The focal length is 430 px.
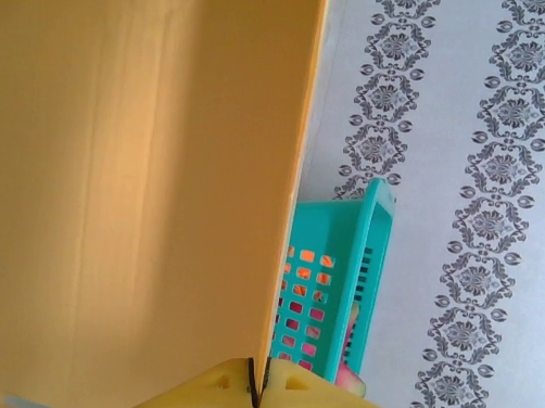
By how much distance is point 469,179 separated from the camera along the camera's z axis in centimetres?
46.3

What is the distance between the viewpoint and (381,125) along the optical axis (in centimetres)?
49.4

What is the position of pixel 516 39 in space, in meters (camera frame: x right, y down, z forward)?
(0.254, -0.171, 0.462)

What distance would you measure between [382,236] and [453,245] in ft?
0.248

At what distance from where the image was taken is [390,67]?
497 mm

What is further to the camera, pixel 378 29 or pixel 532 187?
pixel 378 29

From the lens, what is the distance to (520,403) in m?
0.429

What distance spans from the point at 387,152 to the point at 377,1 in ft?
0.581

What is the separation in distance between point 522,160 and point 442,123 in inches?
3.47

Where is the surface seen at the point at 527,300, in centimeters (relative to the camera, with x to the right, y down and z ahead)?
(25.8, 9.8, 43.6)

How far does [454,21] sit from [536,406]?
411 millimetres

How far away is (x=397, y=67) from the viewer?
1.622 feet

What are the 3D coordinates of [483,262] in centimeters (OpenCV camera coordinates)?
(22.0, 6.1, 45.1)

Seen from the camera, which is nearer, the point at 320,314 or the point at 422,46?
the point at 320,314

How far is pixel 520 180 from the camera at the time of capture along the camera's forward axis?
0.448m

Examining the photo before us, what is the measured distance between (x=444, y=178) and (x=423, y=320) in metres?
0.156

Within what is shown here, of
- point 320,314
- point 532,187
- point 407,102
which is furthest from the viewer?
point 407,102

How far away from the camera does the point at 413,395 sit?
1.505 ft

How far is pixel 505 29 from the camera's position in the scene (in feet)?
1.528

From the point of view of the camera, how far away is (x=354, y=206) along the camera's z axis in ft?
0.806

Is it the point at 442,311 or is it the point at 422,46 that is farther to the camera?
the point at 422,46

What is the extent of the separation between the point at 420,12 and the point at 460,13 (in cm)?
4.2

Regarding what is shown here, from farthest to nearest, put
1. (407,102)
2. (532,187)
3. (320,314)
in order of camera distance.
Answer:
(407,102), (532,187), (320,314)
